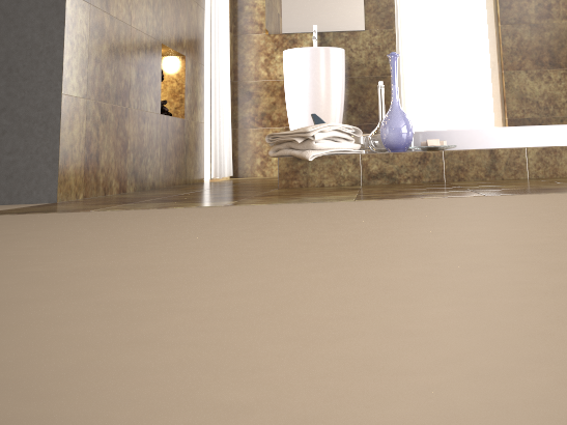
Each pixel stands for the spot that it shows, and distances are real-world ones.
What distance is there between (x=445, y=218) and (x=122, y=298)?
2.89 ft

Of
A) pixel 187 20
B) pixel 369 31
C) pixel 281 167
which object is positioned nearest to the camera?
pixel 281 167

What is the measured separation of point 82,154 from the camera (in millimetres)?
3415

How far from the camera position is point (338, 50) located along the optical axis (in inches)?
256

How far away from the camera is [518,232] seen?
1238 mm

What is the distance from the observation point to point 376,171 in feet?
12.1

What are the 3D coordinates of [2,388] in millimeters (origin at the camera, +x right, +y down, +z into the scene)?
(-138, 81, 505)

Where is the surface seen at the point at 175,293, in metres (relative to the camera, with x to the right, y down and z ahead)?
(-0.09, 0.06, 0.82)

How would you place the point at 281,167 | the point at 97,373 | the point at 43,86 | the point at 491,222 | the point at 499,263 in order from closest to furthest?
the point at 97,373
the point at 499,263
the point at 491,222
the point at 43,86
the point at 281,167

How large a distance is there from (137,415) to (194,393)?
0.04 m

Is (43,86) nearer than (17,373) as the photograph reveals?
No

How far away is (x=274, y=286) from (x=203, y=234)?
649 millimetres

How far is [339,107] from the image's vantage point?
6.55 m

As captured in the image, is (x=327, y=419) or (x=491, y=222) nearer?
(x=327, y=419)

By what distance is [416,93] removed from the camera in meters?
6.80

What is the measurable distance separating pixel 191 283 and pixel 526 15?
6314 mm

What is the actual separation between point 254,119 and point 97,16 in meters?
3.47

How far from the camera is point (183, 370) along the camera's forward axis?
52cm

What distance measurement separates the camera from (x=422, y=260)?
0.97 metres

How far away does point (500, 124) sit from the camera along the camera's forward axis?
6.86 m

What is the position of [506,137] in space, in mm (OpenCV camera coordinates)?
(924, -291, 3754)

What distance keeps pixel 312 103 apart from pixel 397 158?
285 cm

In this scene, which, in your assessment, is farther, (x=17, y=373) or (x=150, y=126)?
(x=150, y=126)
